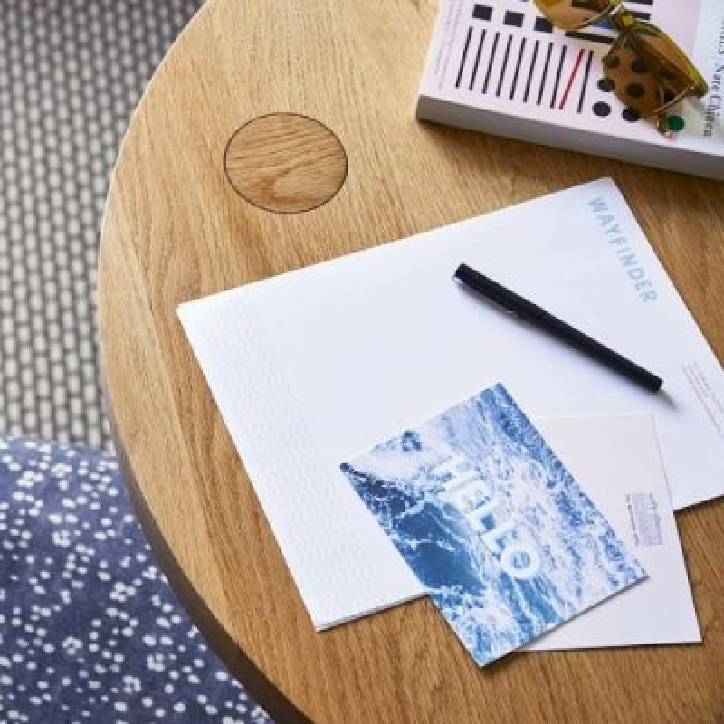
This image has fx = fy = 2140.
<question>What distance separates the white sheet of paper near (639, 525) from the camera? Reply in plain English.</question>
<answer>1.15 m, roughly.</answer>
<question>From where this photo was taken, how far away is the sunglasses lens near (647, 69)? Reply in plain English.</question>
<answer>Around 1.25 m.</answer>
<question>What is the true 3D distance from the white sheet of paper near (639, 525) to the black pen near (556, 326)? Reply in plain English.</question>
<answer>approx 0.12 m</answer>
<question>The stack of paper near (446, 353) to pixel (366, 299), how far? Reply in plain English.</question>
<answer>About 0.06 m.</answer>
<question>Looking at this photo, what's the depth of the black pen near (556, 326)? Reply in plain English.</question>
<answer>Around 1.20 m.</answer>
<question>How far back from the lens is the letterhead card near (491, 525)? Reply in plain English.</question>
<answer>It's about 1.16 m away.</answer>
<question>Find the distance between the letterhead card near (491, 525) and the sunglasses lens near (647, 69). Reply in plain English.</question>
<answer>It's about 0.29 m.</answer>
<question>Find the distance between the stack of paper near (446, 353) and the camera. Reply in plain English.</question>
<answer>The depth is 1.20 m.</answer>
